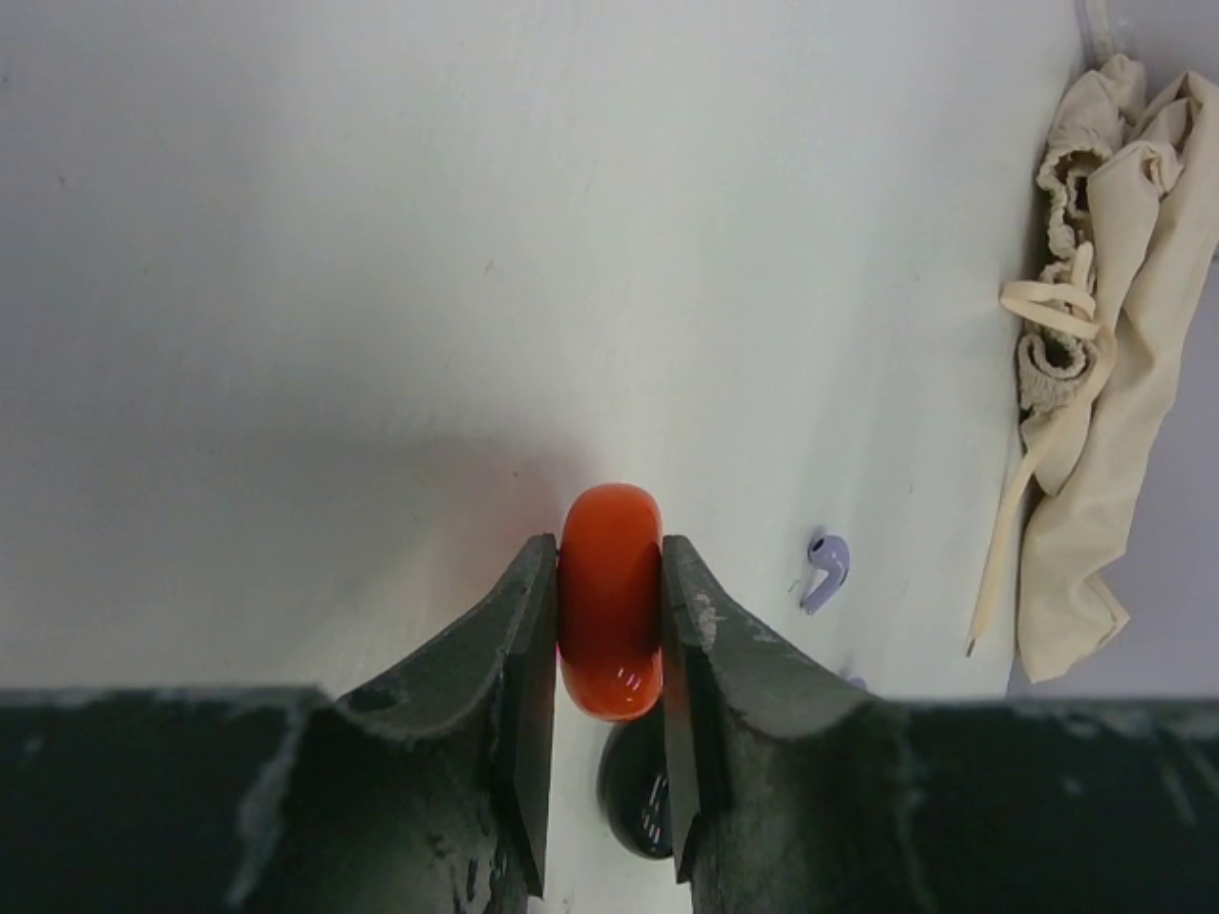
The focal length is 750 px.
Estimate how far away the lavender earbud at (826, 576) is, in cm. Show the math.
Actual span ≈ 2.8 cm
Edges: (822, 606), (832, 536)
Apparent span = √((832 − 822)² + (606 − 536)²) = 71 px
Distance from the camera = focal length × actual span ÷ apparent span = 750 × 2.8 ÷ 71 = 29.6 cm
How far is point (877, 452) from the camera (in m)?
0.336
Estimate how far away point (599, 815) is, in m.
0.214
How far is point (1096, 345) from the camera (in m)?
0.479
